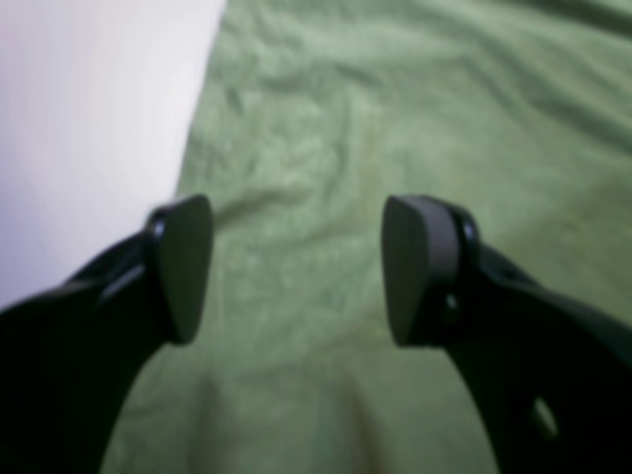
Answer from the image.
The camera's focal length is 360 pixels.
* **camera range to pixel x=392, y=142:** 23.0 cm
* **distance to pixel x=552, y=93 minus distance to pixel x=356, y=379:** 6.0 cm
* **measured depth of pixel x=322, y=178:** 22.2 cm
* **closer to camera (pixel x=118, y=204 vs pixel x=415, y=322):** pixel x=415, y=322
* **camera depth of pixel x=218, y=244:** 20.8 cm
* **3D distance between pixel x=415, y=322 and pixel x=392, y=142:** 16.7 cm
